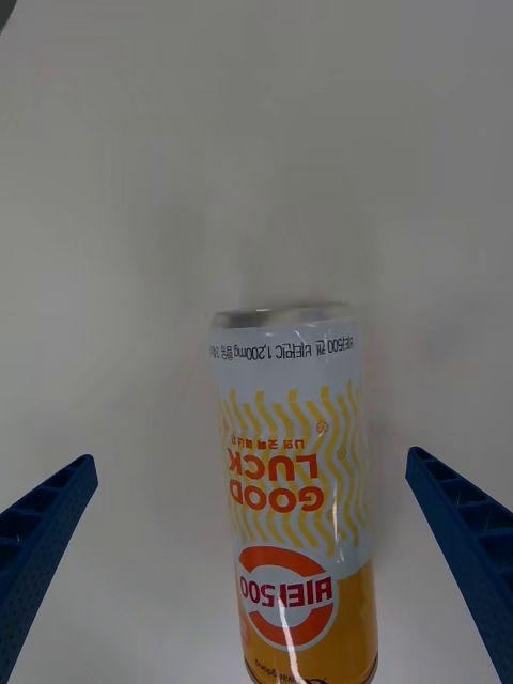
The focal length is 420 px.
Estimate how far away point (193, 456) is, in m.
0.188
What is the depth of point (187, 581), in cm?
19.6
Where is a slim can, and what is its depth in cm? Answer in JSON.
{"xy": [296, 492], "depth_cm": 13.0}
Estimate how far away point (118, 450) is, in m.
0.198
